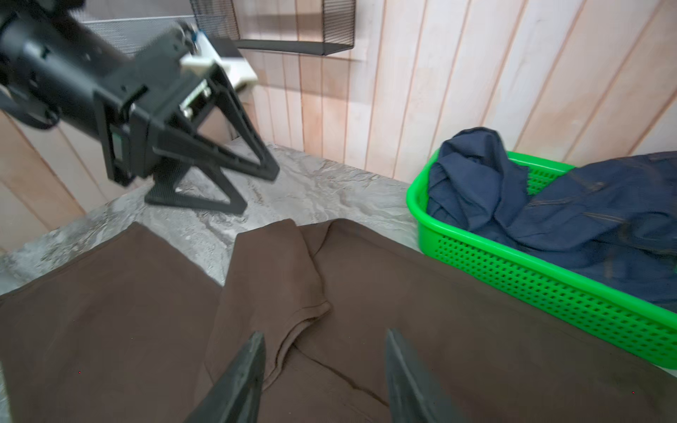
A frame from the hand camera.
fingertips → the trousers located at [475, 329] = 303 millimetres
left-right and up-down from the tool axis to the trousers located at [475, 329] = right: 199 millimetres and down: 180 millimetres
